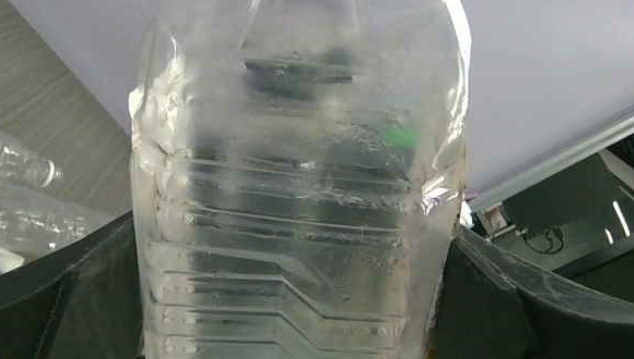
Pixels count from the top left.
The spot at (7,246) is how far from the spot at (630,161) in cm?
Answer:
339.0 cm
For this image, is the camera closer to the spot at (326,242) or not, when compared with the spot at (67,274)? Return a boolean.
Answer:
false
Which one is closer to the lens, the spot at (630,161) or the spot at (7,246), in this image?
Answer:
the spot at (7,246)
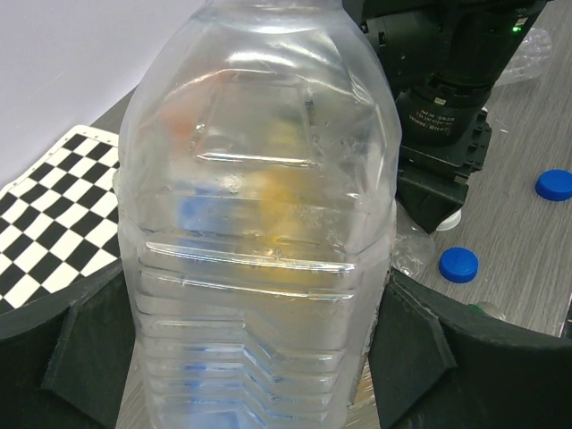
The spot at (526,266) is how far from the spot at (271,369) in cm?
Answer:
31.3 cm
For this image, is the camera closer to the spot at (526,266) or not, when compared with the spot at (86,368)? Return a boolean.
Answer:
false
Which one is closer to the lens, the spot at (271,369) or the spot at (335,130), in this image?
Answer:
the spot at (335,130)
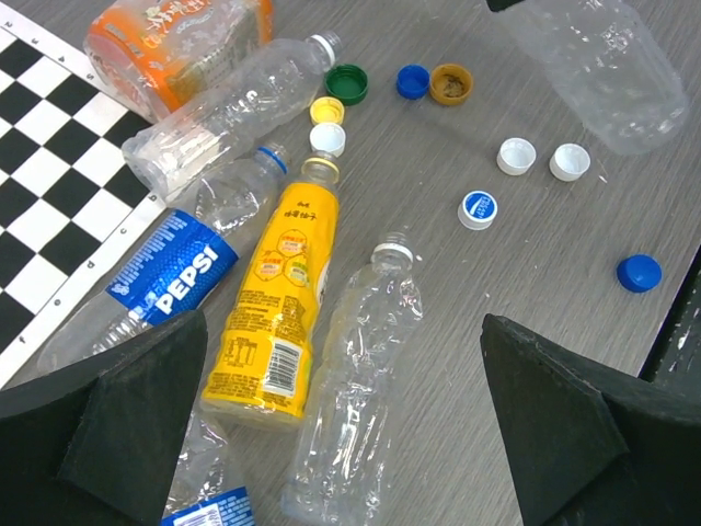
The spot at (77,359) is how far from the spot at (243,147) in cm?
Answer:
19.7 cm
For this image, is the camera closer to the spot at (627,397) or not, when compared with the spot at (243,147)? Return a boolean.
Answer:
true
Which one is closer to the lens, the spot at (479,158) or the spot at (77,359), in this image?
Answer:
the spot at (77,359)
